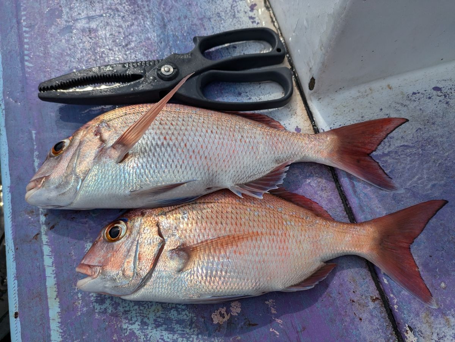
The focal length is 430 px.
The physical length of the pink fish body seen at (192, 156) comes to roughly 0.348 m.
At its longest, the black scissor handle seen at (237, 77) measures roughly 0.123 m.
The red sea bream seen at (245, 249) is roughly 0.088 m across.
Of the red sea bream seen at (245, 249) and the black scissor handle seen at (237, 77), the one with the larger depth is the black scissor handle.
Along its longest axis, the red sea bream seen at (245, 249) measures 0.309 m.
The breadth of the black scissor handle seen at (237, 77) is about 0.040 m.
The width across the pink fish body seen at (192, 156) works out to 0.085 m.
